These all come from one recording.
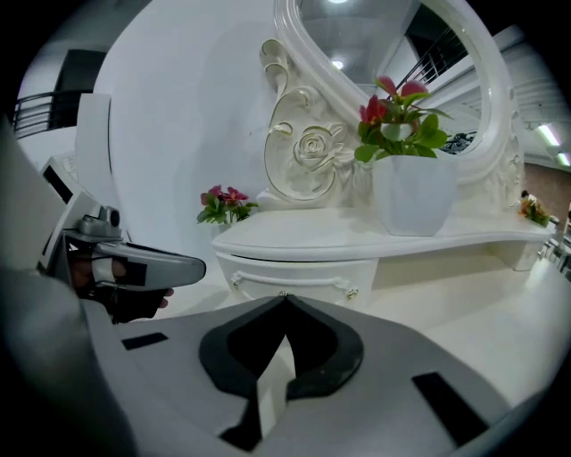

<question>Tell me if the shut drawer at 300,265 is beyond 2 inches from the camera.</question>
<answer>yep</answer>
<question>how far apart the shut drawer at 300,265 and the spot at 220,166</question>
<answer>11.1 inches</answer>
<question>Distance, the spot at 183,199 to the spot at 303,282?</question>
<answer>15.4 inches</answer>
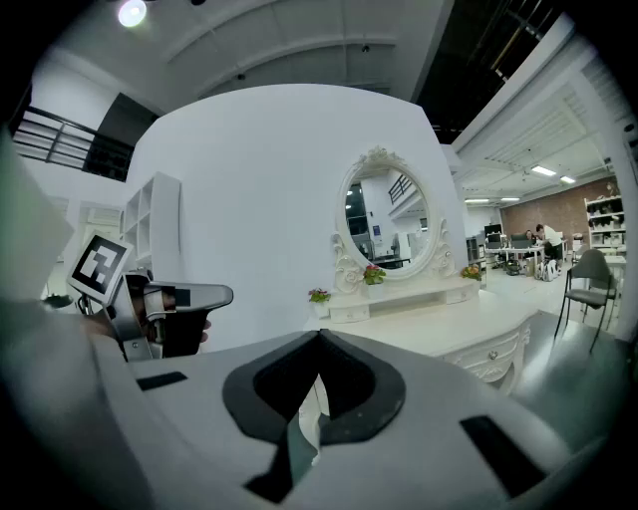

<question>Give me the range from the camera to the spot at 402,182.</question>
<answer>28.3 inches</answer>
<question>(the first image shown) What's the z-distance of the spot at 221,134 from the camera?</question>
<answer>9.6 inches</answer>
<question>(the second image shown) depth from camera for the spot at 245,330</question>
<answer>33.0 inches</answer>
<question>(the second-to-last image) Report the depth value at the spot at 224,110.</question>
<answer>8.7 inches</answer>
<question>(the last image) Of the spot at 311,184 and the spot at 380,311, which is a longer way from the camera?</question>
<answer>the spot at 311,184</answer>
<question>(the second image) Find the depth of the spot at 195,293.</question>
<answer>5.4 inches</answer>
